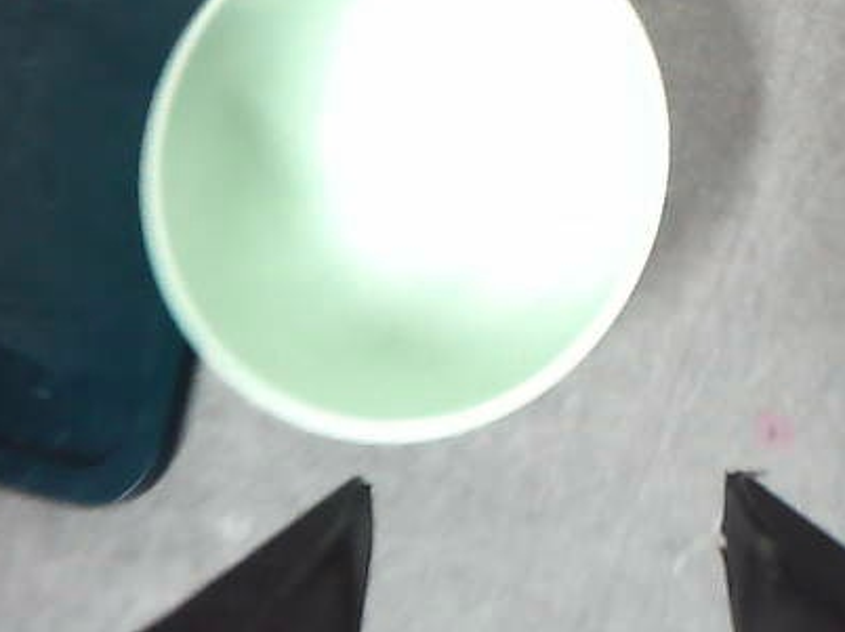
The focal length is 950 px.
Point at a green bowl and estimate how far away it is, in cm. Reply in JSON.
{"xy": [406, 145], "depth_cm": 29.6}
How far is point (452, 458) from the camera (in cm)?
28.2
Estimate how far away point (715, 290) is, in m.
0.271
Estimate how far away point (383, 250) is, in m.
0.294
